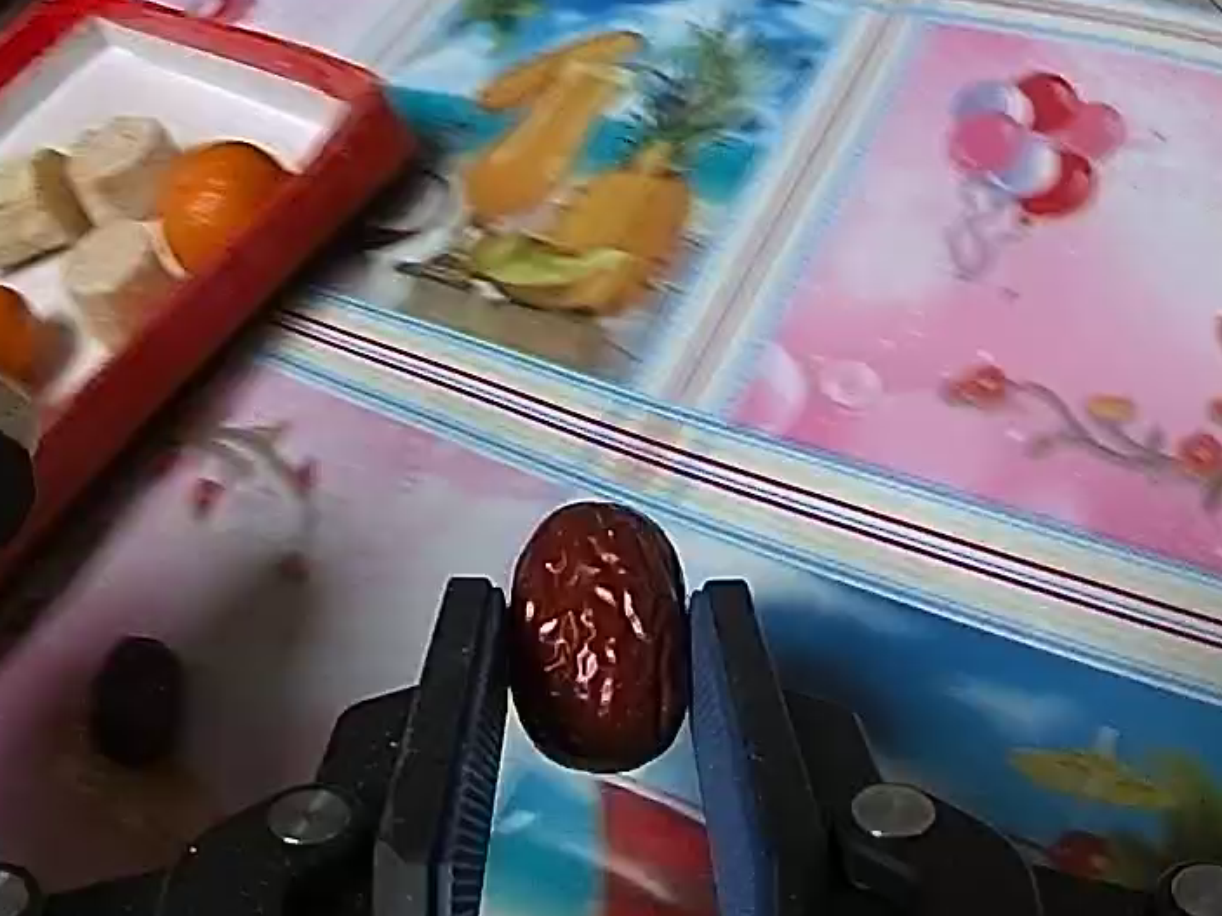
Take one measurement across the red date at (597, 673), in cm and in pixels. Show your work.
True span: about 3.2 cm
Edge pixels: (597, 501), (597, 772)
Apparent span = 772 - 501 = 271 px
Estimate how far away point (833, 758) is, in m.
0.09
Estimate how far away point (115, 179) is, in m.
0.27
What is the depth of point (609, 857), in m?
0.15
